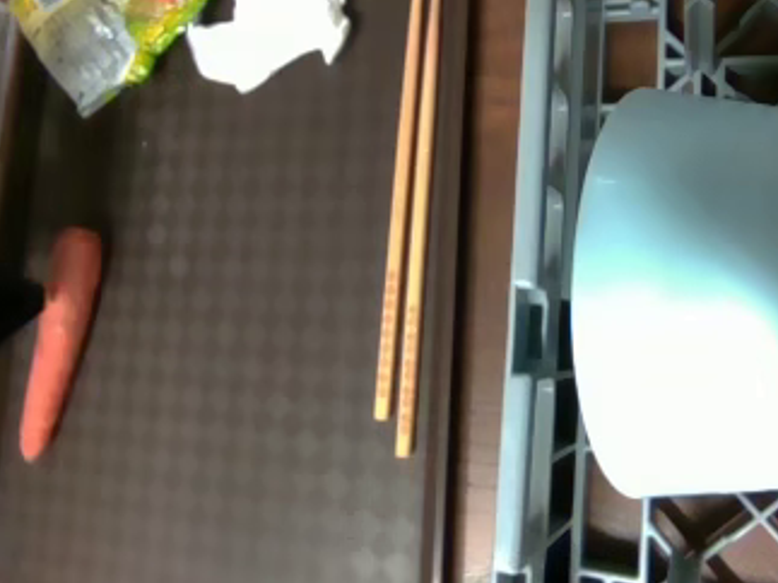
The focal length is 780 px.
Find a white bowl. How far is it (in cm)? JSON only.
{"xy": [711, 287], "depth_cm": 17.4}
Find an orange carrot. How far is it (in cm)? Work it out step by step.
Location: (80, 251)
Edges: (39, 456), (83, 229)
Apparent size = √((83 − 39)² + (456 − 229)²) = 231 px
Physical size ≈ 13.5 cm
Depth = focal length × physical size / apparent size = 780 × 13.5 / 231 = 45.6 cm
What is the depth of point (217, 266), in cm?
43.2
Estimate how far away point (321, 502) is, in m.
0.388
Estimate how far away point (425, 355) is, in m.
0.378
